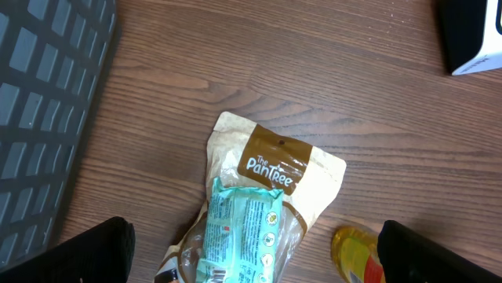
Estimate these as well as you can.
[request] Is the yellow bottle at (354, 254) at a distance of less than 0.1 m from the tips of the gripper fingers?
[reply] no
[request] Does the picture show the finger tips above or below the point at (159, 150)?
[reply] below
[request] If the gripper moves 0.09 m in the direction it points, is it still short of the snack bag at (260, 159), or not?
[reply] yes
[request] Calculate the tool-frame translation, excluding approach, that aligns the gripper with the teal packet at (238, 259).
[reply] left: 0.013 m, down: 0.137 m
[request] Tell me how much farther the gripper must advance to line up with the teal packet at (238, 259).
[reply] about 0.100 m
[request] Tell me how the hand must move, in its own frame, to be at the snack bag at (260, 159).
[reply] right: 0.010 m, down: 0.064 m, forward: 0.164 m
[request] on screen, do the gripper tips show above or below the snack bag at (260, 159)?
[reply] below
